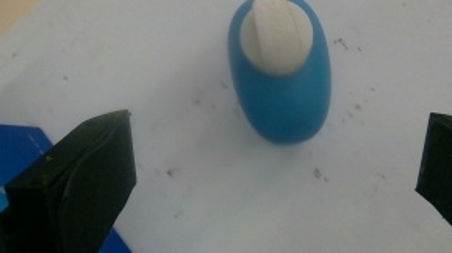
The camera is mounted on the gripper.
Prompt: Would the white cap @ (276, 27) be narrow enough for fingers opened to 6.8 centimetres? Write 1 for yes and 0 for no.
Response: 1

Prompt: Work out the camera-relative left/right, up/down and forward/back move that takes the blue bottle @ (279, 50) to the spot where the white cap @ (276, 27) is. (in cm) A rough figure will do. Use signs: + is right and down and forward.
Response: [0, -1, 0]

